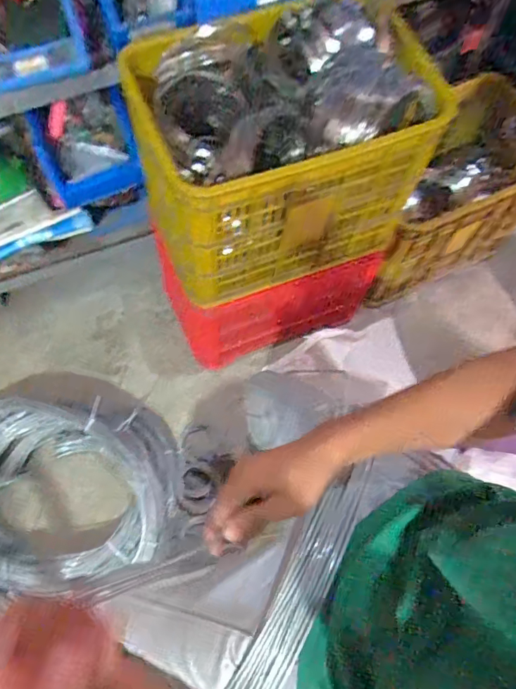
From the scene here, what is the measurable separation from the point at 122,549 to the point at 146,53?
39.83 inches

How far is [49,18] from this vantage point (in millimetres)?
985

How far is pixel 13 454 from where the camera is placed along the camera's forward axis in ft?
3.698

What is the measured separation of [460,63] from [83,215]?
1.155 metres

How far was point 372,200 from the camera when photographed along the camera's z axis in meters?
1.015

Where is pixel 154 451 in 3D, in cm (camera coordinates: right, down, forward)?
(-28.4, 31.0, 115.1)

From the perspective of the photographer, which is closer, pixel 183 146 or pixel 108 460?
pixel 183 146

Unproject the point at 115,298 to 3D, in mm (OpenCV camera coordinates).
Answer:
(-447, -102, 1430)

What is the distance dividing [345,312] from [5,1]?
3.413 feet

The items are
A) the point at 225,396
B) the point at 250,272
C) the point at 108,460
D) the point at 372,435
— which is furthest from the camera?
the point at 225,396

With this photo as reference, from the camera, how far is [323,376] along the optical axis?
3.674 feet

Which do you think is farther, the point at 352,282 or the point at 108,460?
the point at 352,282

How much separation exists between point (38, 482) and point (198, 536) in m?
0.469

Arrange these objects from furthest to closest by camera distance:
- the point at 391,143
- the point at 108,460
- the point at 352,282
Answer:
the point at 352,282 > the point at 108,460 > the point at 391,143

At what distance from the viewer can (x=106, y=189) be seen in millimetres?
1233

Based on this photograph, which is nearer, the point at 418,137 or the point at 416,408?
the point at 416,408

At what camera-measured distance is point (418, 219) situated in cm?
150.2

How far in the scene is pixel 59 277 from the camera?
1.387 metres

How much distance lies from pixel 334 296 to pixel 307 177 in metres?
0.594

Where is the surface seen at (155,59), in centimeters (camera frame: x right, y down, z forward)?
(-18.9, -46.5, 93.8)

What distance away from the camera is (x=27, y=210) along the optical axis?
120.1cm

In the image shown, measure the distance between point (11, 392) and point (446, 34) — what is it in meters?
1.476

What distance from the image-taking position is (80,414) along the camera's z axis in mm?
1204
